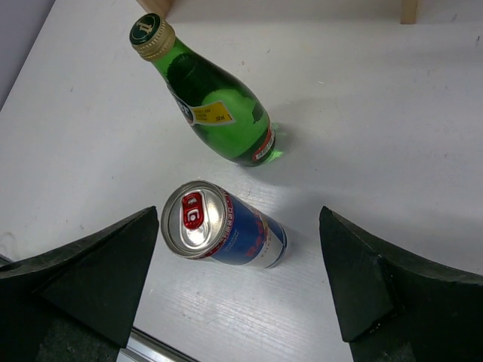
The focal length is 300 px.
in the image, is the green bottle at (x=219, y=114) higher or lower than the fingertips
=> higher
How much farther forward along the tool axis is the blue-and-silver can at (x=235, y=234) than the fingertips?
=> approximately 1.4 cm
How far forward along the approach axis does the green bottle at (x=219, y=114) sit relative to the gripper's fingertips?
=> approximately 11.8 cm
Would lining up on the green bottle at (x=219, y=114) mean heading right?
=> no
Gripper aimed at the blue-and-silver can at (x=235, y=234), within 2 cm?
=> no
